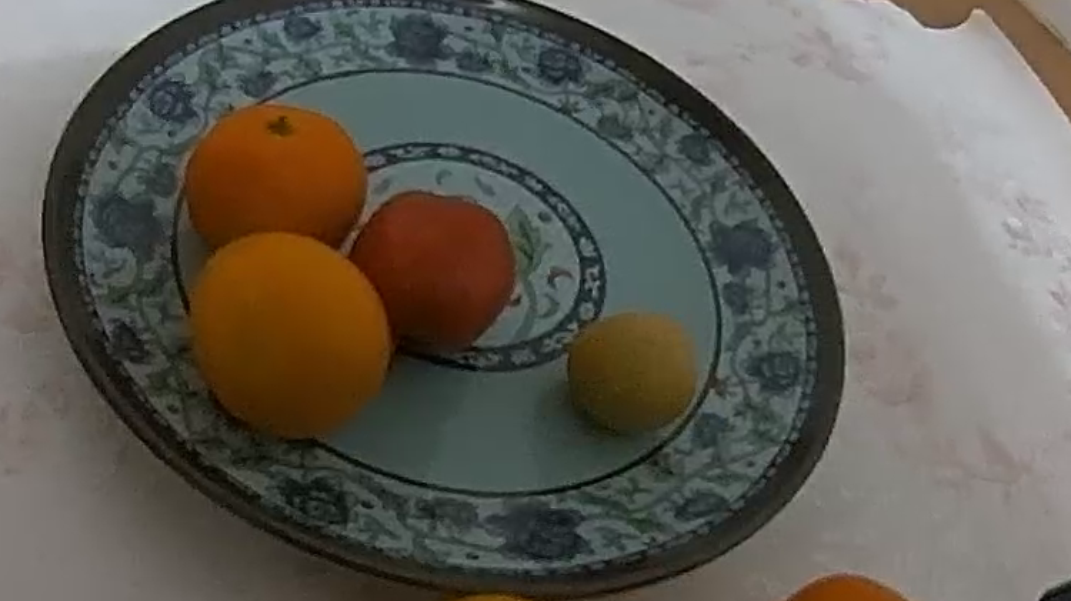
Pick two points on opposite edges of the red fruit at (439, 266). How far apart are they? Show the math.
Real size: about 3.1 cm
Endpoints: (400, 193), (479, 339)
Size in the image = sqrt((479 - 400)^2 + (339 - 193)^2) = 166 px
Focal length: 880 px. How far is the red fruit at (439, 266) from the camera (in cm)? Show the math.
Distance = focal length * real size / size in the image = 880 * 3.1 / 166 = 16.4 cm
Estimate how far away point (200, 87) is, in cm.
18.9
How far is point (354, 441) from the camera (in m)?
0.16
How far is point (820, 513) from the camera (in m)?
0.18
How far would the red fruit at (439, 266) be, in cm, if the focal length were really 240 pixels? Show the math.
Distance = focal length * real size / size in the image = 240 * 3.1 / 166 = 4.5 cm
